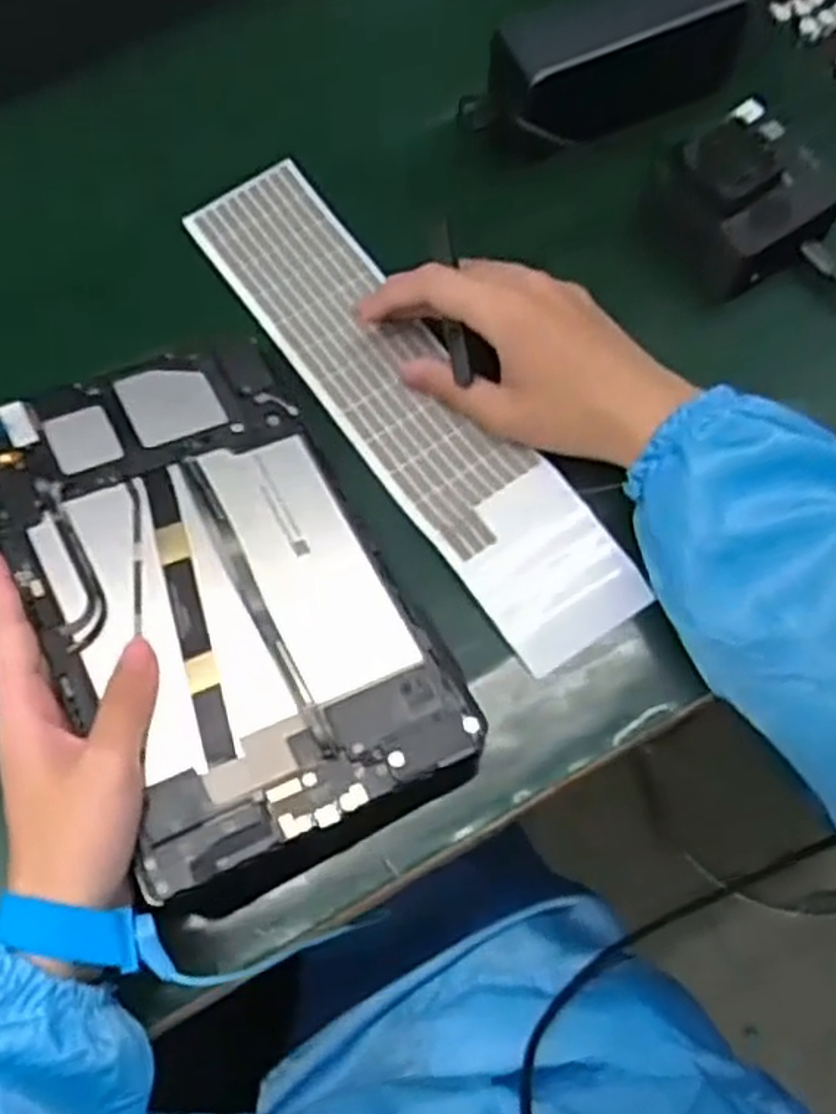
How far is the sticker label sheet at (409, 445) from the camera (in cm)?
48.0
